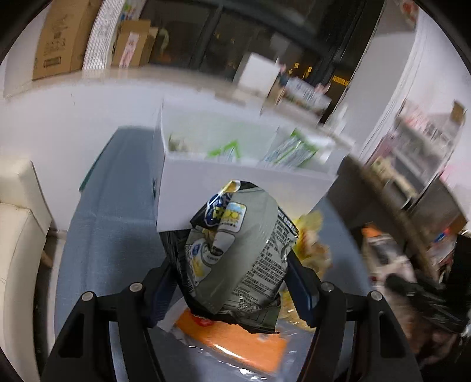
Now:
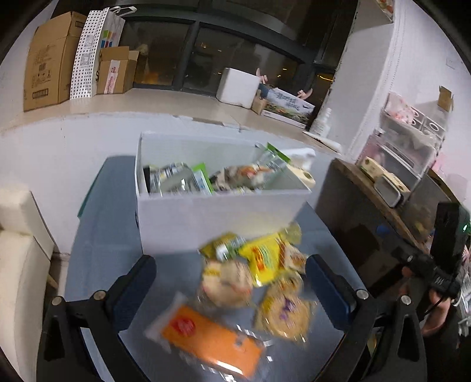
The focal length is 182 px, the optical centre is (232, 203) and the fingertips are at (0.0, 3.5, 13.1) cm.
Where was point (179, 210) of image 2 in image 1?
[207, 176]
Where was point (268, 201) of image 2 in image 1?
[297, 180]
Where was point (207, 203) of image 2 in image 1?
[241, 172]
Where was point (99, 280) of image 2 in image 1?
[102, 254]
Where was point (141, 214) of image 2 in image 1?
[167, 177]
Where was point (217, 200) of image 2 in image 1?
[249, 170]
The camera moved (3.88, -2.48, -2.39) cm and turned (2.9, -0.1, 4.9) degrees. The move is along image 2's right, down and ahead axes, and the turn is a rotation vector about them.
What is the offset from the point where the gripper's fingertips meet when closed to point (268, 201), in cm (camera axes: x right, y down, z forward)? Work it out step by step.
In image 1: (297, 180)
Lens distortion: too large to triangulate
Depth by eye ≈ 27.2 cm
Right of the camera ≈ 5.6 cm
Down from the camera ≈ -0.4 cm
Offset = (right, down, depth) − fingertips = (5.6, -0.4, 27.2) − (0.0, 3.5, 13.1) = (5.6, -3.9, 14.1) cm
If I closed now, would that point be between the fingertips? no
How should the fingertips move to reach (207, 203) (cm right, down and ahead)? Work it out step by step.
In image 1: (241, 172)
Lens distortion: small
With the camera's turn undone = (241, 172) rotated by (-2.9, 0.1, -4.9) degrees = (239, 181)
Disparity in x = 239 − 207 = 32 px
Pixels from centre = 239 − 232 = 7 px
Depth = (focal length × move right − pixels from centre × move ahead) ÷ disparity = (182 × 3.88 − 7 × (-2.39)) ÷ 32 = (706.16 − (-16.73)) ÷ 32 = 722.89 ÷ 32 = 22.6 cm
Right of the camera = (x − centre x) × depth ÷ focal length = (207 − 232) × 22.6 ÷ 182 = -3.1 cm
Down from the camera = (y − centre y) × depth ÷ focal length = (203 − 203) × 22.6 ÷ 182 = 0.0 cm
Offset = (right, down, depth) − fingertips = (-3.1, 0.0, 22.6) − (0.0, 3.5, 13.1) = (-3.1, -3.5, 9.5) cm
If I closed now, would that point be between the fingertips? no
